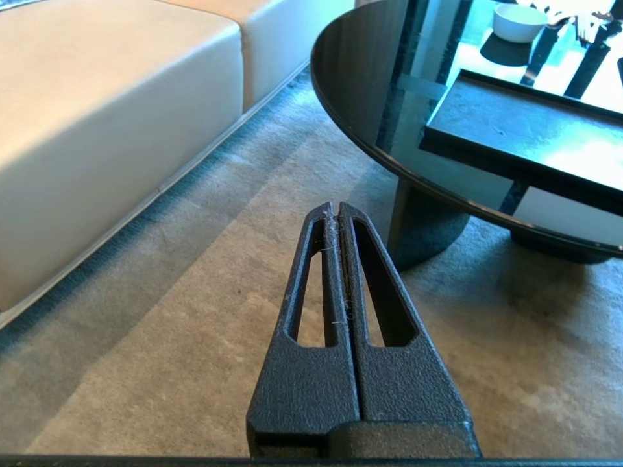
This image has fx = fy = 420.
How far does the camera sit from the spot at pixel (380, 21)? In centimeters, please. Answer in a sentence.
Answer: The distance between the lens and the spot at pixel (380, 21) is 102.5 centimeters.
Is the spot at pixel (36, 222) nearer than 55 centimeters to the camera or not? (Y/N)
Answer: N
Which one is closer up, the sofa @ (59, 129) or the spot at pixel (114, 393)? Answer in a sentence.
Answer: In the depth comparison of the sofa @ (59, 129) and the spot at pixel (114, 393), the closer one is the sofa @ (59, 129).
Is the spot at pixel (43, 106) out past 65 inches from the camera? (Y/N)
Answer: N
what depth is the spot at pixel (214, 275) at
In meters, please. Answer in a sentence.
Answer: The spot at pixel (214, 275) sits 1.015 meters from the camera.
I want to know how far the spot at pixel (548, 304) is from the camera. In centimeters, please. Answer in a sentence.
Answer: The spot at pixel (548, 304) appears at a camera distance of 101.8 centimeters.
